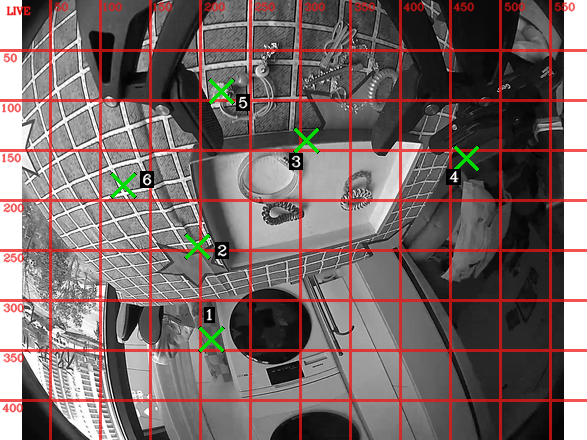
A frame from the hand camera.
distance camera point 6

around 181 millimetres

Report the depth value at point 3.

around 199 millimetres

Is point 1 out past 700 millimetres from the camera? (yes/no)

yes

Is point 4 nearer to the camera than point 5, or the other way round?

point 5

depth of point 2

around 298 millimetres

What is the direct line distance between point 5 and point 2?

around 234 millimetres

